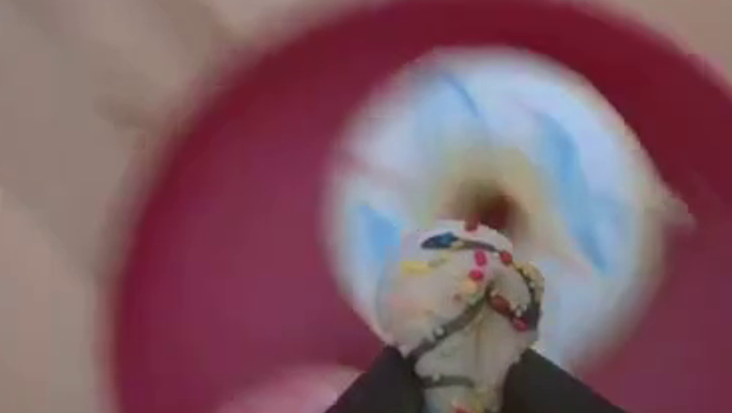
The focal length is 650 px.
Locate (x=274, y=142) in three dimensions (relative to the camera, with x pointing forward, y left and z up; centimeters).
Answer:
(19.5, 2.7, 1.8)

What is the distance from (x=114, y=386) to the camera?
7.79 inches

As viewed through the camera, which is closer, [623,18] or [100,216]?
[623,18]

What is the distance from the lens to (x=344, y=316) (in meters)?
0.194

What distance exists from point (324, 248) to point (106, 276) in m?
0.079

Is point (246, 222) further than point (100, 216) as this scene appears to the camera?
No

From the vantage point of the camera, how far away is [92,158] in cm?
22.2

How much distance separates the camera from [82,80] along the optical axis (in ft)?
0.730

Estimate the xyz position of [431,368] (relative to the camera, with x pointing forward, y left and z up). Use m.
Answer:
(0.091, -0.009, -0.023)

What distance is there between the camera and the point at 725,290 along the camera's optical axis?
0.518 ft

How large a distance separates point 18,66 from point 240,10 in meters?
0.082

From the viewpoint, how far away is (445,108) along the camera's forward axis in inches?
6.45

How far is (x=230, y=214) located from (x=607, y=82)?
114 mm

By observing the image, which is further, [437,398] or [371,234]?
[371,234]

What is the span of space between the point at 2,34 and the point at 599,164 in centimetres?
20.0

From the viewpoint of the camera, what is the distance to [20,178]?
22.9 cm

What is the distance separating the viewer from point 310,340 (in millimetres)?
198

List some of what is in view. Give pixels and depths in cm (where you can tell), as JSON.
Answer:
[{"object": "small cream sprinkled donut", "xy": [461, 286]}, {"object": "white-iced donut", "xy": [487, 174], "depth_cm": 15.9}]
